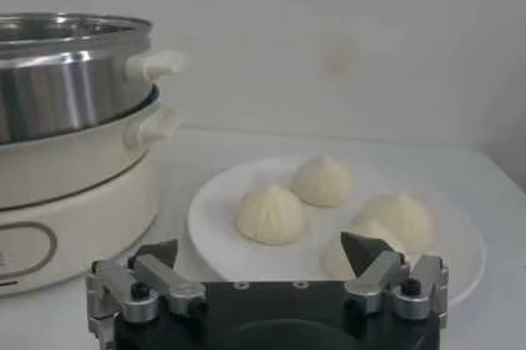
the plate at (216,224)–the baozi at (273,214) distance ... 3 inches
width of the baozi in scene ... 3 inches
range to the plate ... 18 inches
